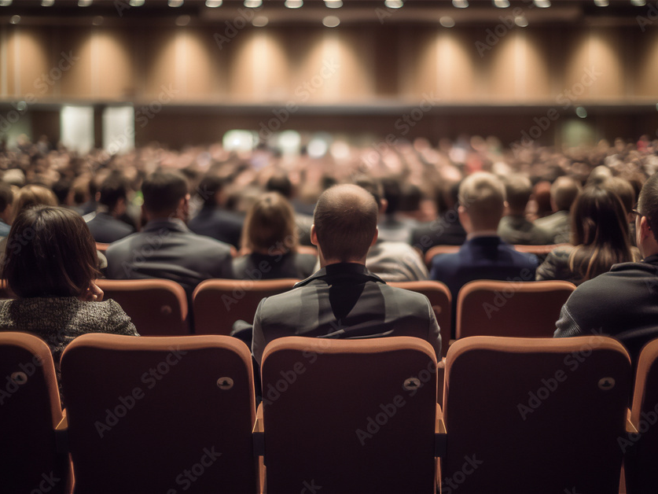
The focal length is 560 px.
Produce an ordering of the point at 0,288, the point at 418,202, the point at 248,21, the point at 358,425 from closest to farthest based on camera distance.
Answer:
the point at 358,425 → the point at 0,288 → the point at 418,202 → the point at 248,21

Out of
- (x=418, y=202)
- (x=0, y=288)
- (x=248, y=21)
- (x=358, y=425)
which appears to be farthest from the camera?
(x=248, y=21)

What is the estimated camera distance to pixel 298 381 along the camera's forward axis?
153cm

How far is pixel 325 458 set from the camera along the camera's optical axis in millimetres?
1585

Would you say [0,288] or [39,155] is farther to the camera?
[39,155]

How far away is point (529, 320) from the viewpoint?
2.52 meters

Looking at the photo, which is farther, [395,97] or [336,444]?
[395,97]

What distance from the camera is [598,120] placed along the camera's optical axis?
16.1 meters

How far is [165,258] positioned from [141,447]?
1668mm

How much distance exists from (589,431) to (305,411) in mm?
797

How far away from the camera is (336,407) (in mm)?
1541

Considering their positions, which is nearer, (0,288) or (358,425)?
(358,425)

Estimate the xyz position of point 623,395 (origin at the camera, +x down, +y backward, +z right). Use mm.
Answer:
(408, -1521, 811)

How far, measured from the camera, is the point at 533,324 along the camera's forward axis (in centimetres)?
253

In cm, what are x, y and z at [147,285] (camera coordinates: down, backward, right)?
(17, -247, -80)

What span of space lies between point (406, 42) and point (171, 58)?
626 cm

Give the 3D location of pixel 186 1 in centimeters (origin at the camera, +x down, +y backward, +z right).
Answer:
(-585, -1337, -339)

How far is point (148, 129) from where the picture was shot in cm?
1626

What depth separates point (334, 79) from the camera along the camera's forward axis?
14883mm

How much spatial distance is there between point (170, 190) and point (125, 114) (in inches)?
537

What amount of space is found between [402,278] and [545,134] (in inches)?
589

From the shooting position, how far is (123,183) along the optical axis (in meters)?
4.41

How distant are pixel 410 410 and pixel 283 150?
15.7m
